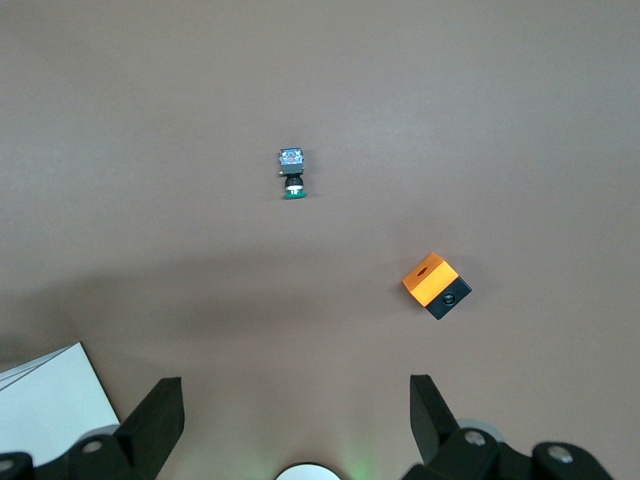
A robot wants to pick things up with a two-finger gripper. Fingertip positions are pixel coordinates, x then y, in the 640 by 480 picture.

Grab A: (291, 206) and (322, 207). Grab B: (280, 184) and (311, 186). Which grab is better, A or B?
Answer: B

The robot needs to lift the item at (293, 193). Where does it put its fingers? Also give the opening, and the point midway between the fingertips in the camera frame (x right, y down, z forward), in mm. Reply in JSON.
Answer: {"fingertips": [[277, 175], [310, 172]], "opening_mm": 54, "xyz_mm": [-47, -112, 638]}

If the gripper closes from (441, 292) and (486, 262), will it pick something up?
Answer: No

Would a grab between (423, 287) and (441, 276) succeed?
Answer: No

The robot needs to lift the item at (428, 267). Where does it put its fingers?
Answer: [[415, 303], [457, 267]]

